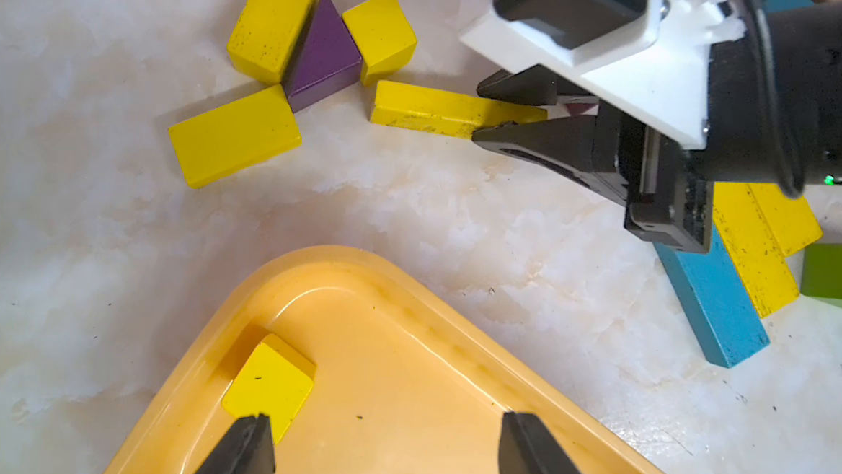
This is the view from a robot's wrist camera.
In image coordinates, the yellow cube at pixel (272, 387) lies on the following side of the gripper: left.
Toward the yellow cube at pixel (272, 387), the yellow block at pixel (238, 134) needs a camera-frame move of 1 in to the right, 4 in down and 1 in back.
